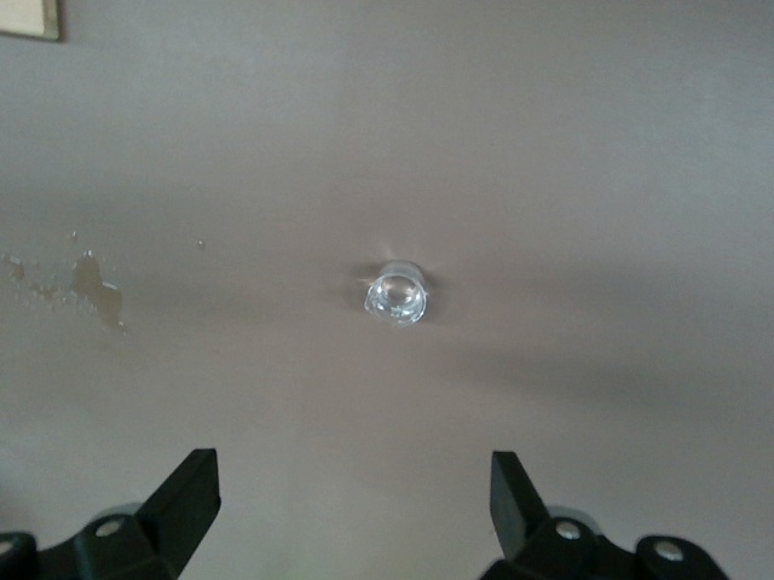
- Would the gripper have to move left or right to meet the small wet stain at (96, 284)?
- The small wet stain at (96, 284) lies to the gripper's left.
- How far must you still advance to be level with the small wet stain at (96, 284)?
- For the fingertips to be even with the small wet stain at (96, 284), the arm must advance 31.6 centimetres.
